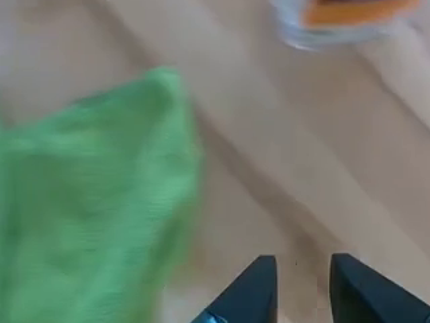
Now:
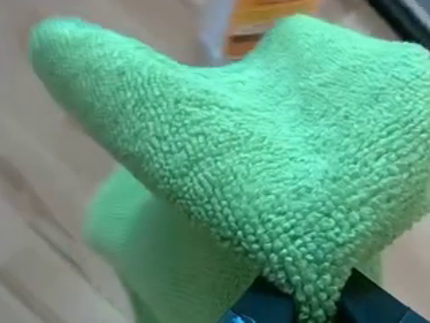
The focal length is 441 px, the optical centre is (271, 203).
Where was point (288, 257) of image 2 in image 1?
moved
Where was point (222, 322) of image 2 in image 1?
on the gripper
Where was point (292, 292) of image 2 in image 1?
on the gripper
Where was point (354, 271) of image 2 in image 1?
on the gripper
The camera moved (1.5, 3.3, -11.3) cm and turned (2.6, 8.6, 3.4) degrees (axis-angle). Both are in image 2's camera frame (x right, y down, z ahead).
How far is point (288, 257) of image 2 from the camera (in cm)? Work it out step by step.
In image 1: it moved, so can't triangulate
Depth by eye ≈ 8.8 cm
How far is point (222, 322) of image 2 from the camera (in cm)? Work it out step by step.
In image 1: it moves with the camera, so can't triangulate
Depth by eye ≈ 7.0 cm
